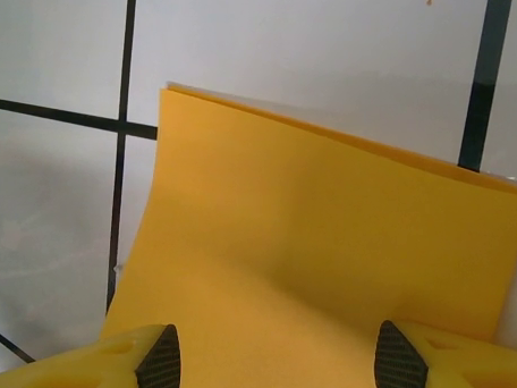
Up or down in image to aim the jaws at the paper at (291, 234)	up
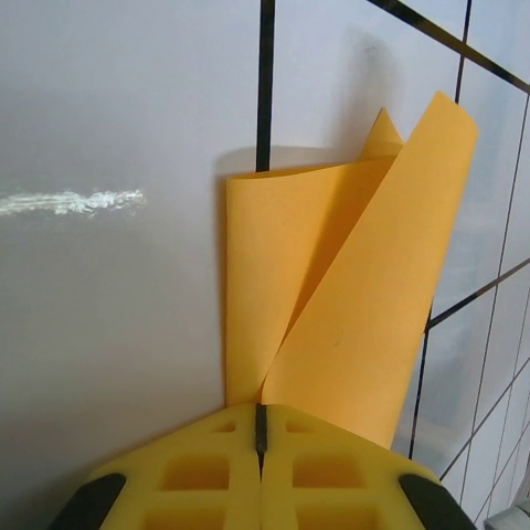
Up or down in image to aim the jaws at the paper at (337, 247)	up
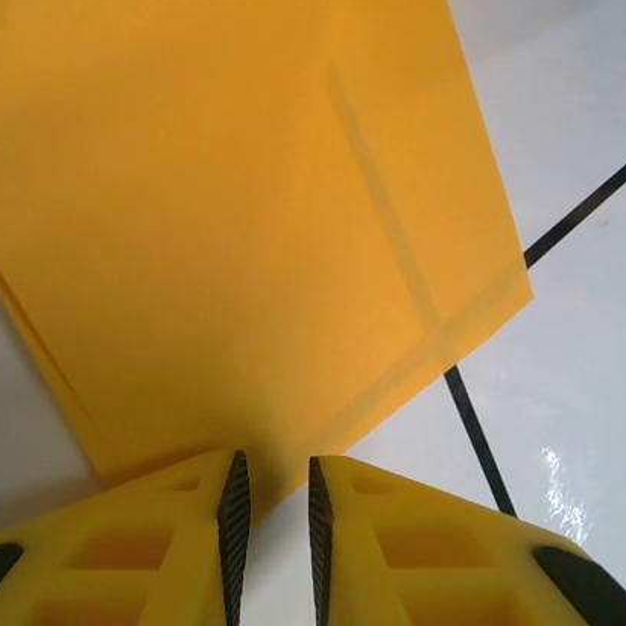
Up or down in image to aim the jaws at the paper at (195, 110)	up
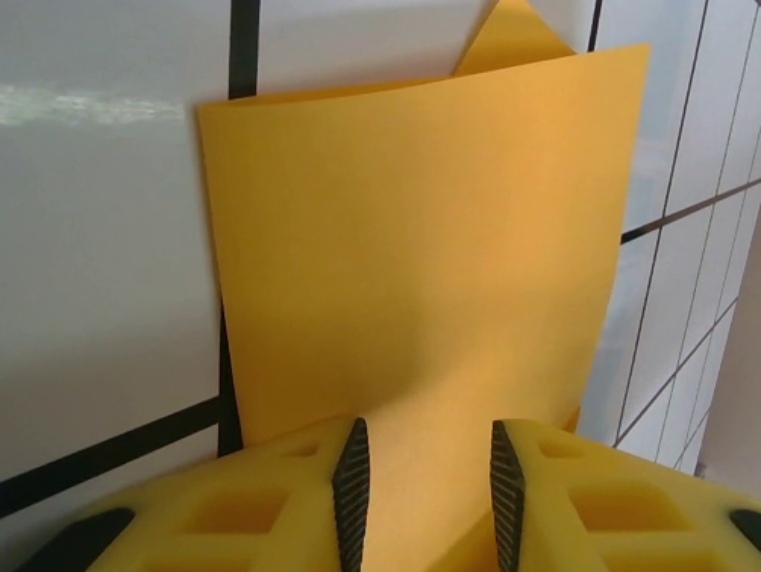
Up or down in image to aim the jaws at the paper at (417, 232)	up
